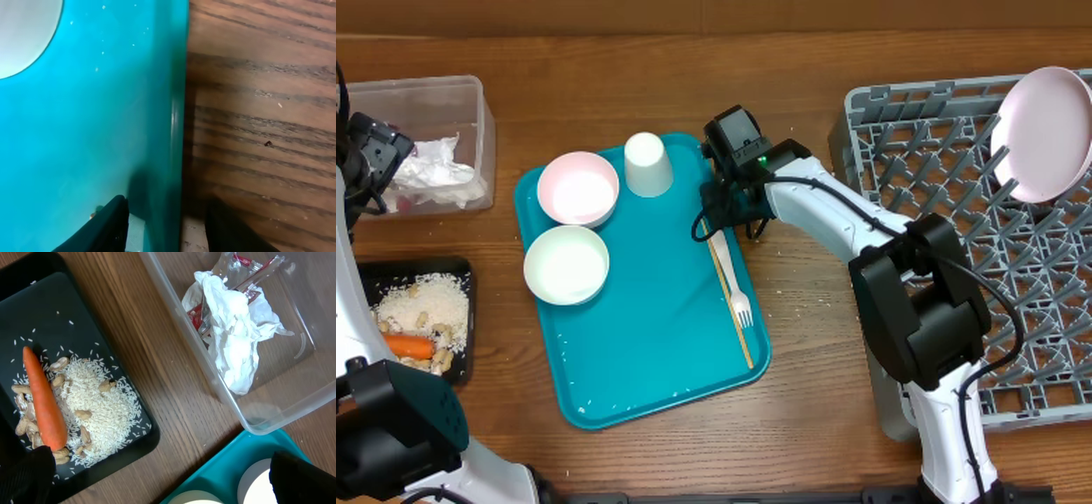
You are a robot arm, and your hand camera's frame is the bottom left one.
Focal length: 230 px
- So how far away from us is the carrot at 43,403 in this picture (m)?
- 0.279m
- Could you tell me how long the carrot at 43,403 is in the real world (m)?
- 0.134m
